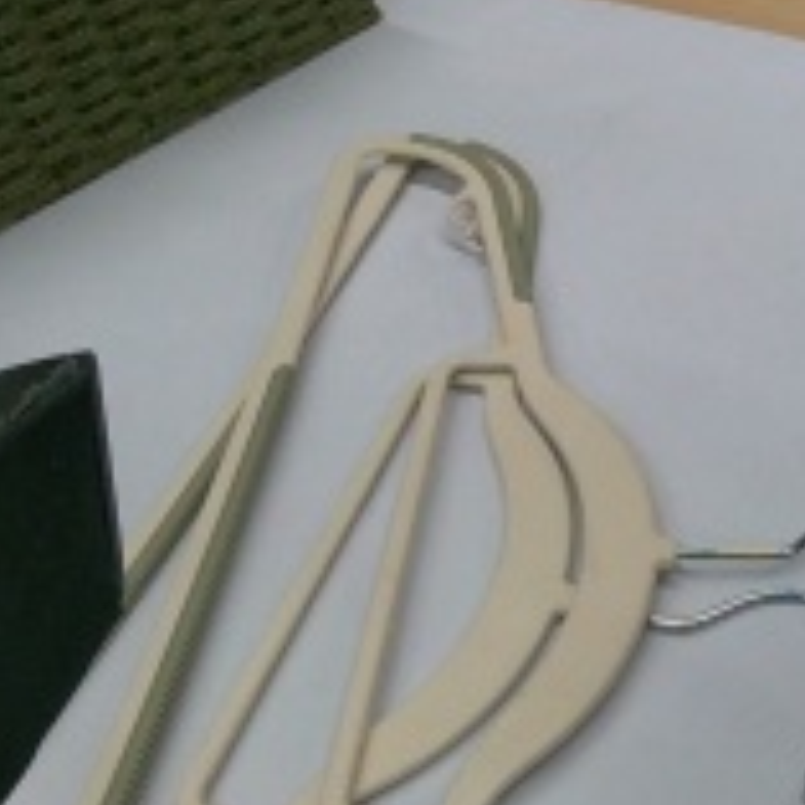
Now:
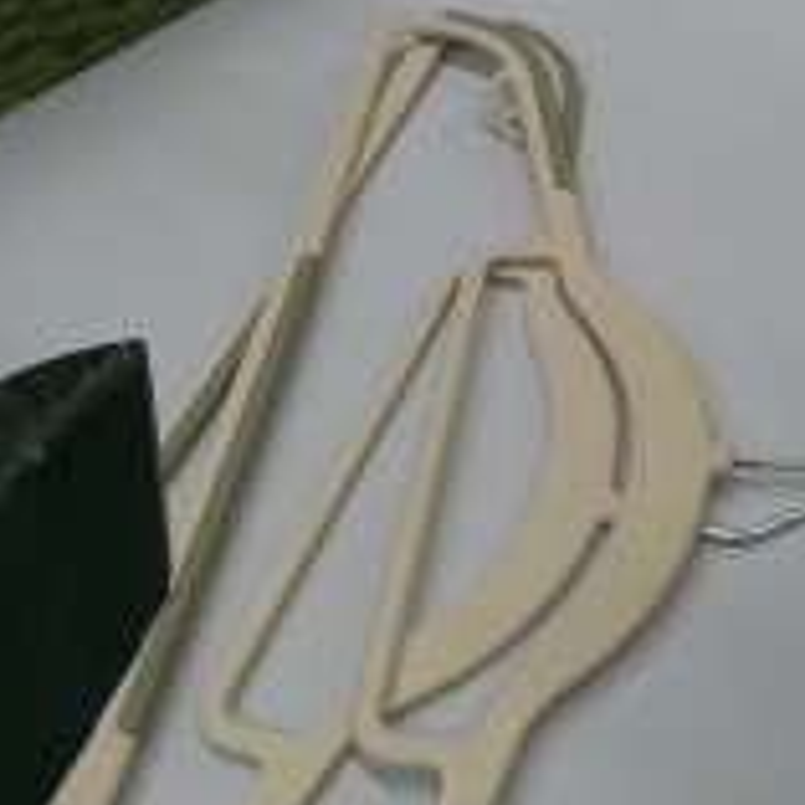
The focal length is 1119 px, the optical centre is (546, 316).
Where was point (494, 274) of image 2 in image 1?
[456, 381]
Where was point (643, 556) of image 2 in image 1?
[595, 644]
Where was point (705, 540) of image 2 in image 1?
[652, 628]
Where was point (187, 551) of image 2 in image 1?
[161, 653]
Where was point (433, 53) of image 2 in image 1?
[400, 173]
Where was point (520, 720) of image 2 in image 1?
[479, 803]
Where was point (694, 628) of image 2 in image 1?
[642, 711]
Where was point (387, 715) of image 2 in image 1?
[353, 801]
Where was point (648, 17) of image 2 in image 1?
[602, 137]
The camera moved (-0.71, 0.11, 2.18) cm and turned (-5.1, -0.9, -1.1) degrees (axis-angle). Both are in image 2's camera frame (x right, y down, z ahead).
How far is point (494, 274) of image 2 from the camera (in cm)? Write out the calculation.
Match in image 1: (456, 381)
Lens distortion: small
With the camera's turn undone = (456, 381) rotated by (5.1, 0.9, 1.1) degrees = (474, 280)
Parallax in x = 474 - 494 = -20 px
Pixels from centre = 474 - 546 = -72 px
Depth = (focal length * move right - pixels from centre * move ahead) / parallax = (1119 * (-0.71) - (-72) * 2.18) / (-20) = (-794.49 - (-156.96)) / (-20) = -637.53 / (-20) = 31.9 cm
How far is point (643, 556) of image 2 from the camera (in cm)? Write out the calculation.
Match in image 1: (595, 644)
Lens distortion: small
With the camera's turn undone = (595, 644) rotated by (5.1, 0.9, 1.1) degrees = (606, 540)
Parallax in x = 606 - 643 = -37 px
Pixels from centre = 606 - 546 = 60 px
Depth = (focal length * move right - pixels from centre * move ahead) / parallax = (1119 * (-0.71) - 60 * 2.18) / (-37) = (-794.49 - 130.8) / (-37) = -925.29 / (-37) = 25.0 cm
